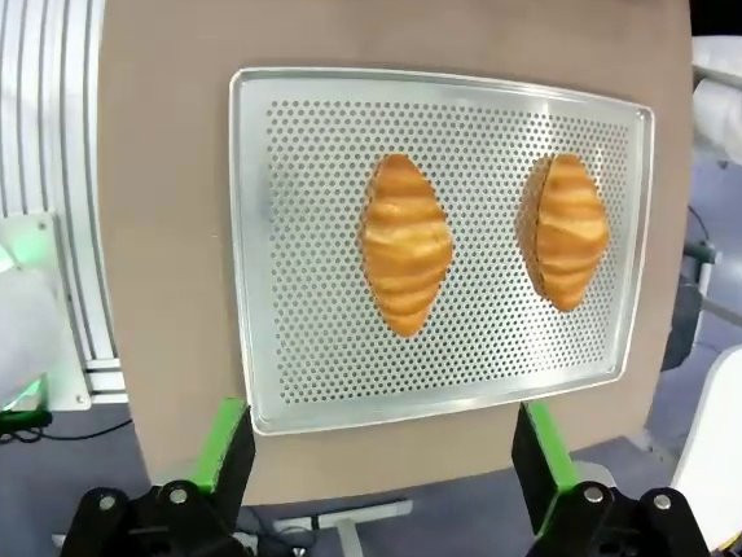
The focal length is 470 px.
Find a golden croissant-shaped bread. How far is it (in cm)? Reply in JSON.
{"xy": [404, 232], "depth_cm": 34.4}
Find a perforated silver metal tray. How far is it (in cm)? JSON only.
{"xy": [326, 365], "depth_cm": 40.4}
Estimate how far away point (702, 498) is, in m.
0.664
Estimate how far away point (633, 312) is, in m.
0.468
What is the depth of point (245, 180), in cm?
34.8
